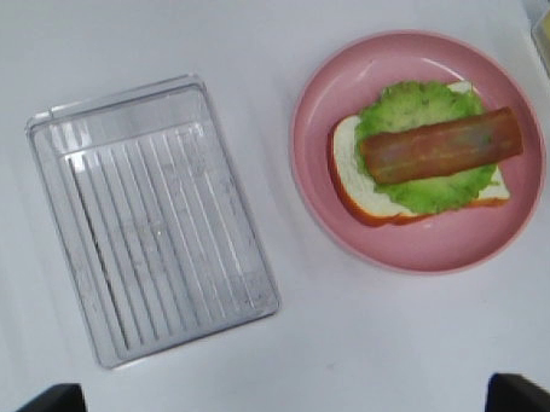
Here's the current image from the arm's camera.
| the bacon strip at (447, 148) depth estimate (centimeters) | 46.9 |
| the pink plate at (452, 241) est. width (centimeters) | 20.6 |
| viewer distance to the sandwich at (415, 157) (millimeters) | 467 |
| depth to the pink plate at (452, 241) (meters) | 0.489 |
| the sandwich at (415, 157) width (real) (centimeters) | 15.4 |
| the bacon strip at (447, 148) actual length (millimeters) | 125 |
